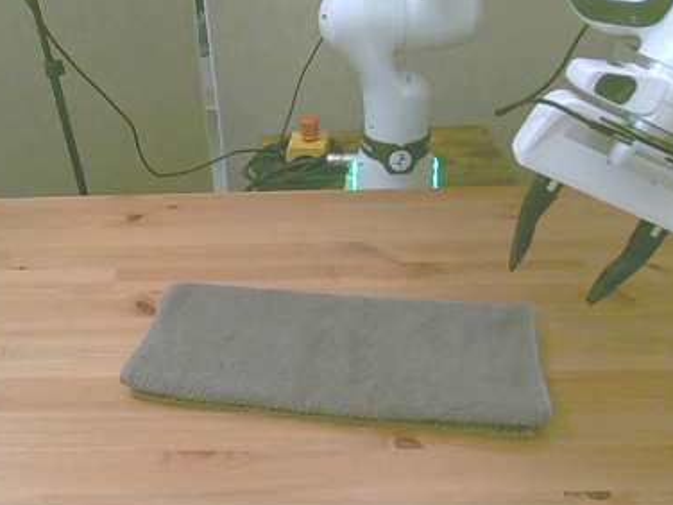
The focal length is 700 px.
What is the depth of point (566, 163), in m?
0.63
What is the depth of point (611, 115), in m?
0.60
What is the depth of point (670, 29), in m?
0.58
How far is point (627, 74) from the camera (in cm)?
58.5
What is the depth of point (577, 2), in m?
0.63
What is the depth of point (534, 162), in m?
0.63
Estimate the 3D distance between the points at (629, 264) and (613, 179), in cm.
9.0
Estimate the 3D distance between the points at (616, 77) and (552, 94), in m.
0.06
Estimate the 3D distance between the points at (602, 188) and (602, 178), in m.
0.01
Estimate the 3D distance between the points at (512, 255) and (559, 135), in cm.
12.6
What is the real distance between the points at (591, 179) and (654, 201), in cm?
5.9
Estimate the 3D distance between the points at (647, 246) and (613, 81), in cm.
16.7
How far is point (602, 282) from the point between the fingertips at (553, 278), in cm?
4.4
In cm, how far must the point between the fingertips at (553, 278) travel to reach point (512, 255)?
4.9
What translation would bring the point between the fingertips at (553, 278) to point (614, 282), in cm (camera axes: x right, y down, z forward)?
5.1, 0.2, -1.9
